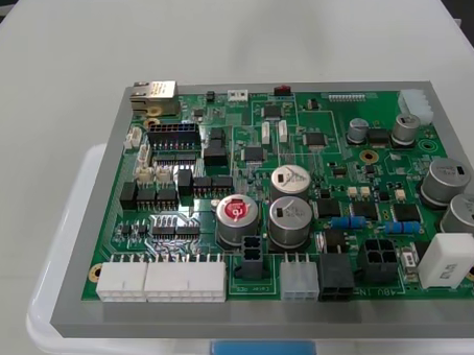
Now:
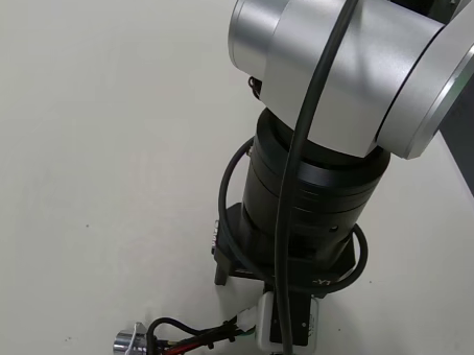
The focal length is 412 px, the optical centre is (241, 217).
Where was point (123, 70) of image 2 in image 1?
[163, 3]
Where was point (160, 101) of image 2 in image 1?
[193, 20]
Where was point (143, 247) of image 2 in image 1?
hidden
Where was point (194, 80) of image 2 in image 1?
[223, 5]
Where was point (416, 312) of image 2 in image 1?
hidden
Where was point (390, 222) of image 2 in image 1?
hidden
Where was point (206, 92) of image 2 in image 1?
[233, 11]
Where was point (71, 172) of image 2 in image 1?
[117, 68]
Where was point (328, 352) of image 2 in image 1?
hidden
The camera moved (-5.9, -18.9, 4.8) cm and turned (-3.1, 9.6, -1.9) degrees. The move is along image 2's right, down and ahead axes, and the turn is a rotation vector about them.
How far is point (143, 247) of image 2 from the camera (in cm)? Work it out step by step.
Match in image 1: hidden, so can't triangulate
Depth by eye ~ 42.1 cm
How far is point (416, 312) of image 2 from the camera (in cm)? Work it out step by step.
Match in image 1: hidden, so can't triangulate
Depth by eye ~ 41.6 cm
